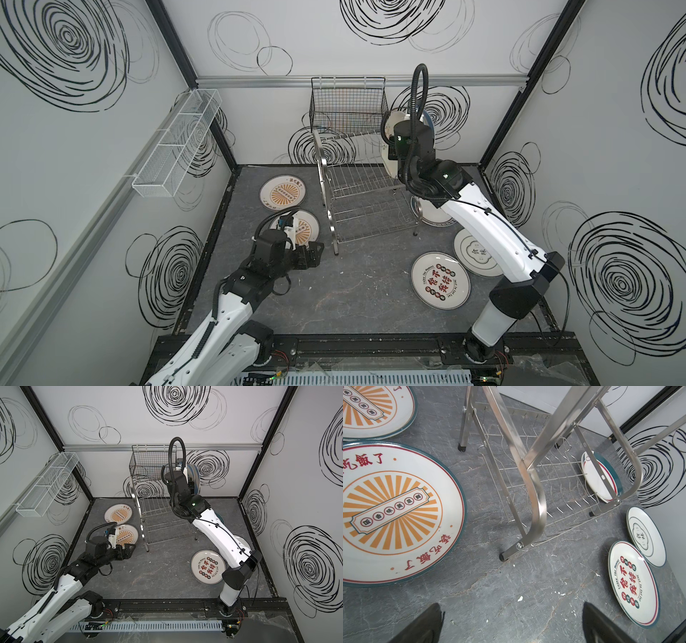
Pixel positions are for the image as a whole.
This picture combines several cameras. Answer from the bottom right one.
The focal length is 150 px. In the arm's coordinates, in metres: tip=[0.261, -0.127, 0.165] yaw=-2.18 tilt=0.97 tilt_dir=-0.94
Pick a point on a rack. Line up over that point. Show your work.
Rack: at (533, 507)
Spot straight below the gripper: (464, 603)
Error right in the image ~ 0.035 m
Error up in the image ~ 0.088 m
Image right, in the arm's axes = (cos(yaw), sin(yaw)) = (cos(-2.18), sin(-2.18)) = (-0.572, -0.820)
Image up, in the arm's axes = (-sin(yaw), cos(yaw)) = (0.820, -0.572)
Move = error right * image right + error up * image up = 0.035 * (-0.572, -0.820) + 0.088 * (0.820, -0.572) = (0.052, -0.079) m
Goal = tip + move = (0.261, -0.127) + (0.052, -0.079) = (0.313, -0.206) m
Length of the move = sqrt(0.052**2 + (-0.079)**2) = 0.095 m
Lined up before the move (within 0.02 m)? 0.095 >= 0.02, so no
